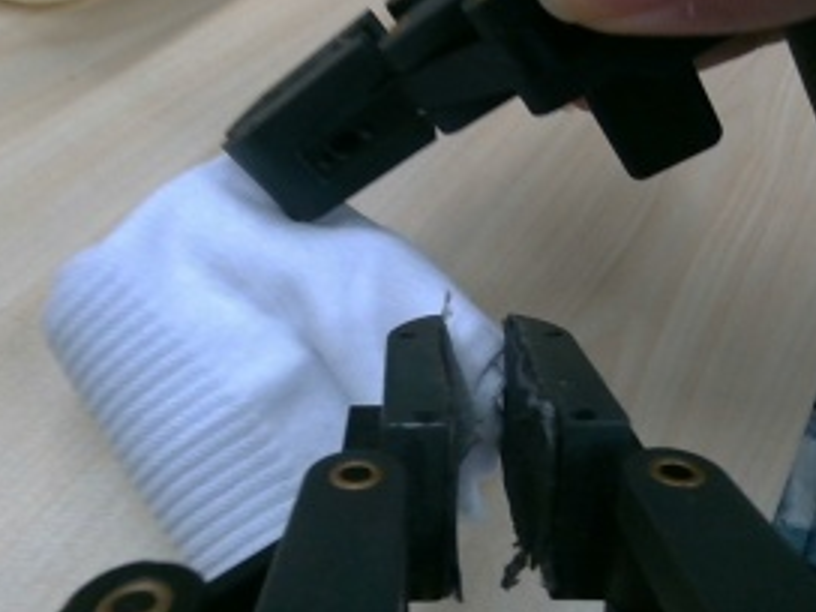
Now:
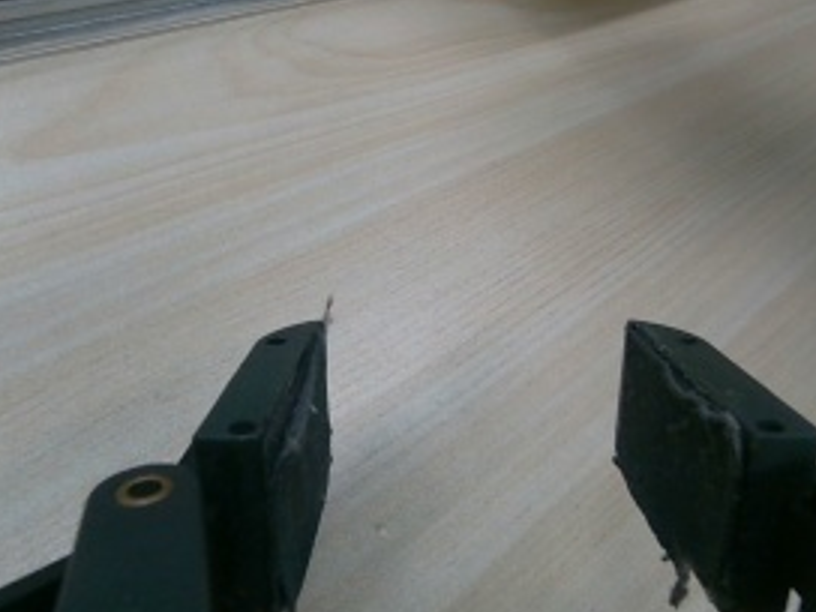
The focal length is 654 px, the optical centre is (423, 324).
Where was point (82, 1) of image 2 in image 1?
out of view
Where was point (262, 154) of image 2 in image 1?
out of view
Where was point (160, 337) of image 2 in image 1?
out of view
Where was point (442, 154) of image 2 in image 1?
out of view
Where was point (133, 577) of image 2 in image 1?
on the gripper
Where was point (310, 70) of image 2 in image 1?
out of view
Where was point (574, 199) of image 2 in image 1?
hidden
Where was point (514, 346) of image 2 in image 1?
[11, 576]
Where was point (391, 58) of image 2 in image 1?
out of view
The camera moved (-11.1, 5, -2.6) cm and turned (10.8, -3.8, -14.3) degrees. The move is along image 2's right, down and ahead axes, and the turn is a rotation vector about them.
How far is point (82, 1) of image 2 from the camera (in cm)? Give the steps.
Match in image 1: out of view, so can't triangulate
Depth by eye ≈ 17.5 cm
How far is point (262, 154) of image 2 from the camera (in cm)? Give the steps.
Match in image 1: out of view, so can't triangulate
Depth by eye ≈ 16.5 cm
